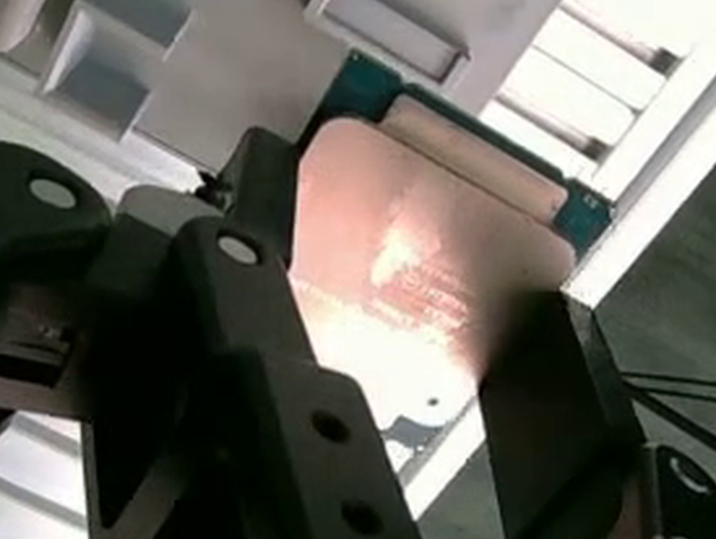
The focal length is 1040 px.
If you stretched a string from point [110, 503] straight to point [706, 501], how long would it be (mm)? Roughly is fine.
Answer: 64
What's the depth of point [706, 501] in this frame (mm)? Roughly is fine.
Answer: 113
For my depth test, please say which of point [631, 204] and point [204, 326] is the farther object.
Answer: point [631, 204]
